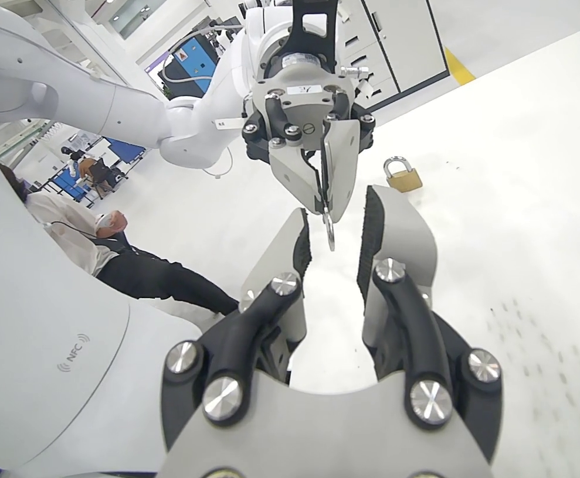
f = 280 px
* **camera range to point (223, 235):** 2.380 m
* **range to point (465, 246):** 0.296 m
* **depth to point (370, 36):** 1.761 m
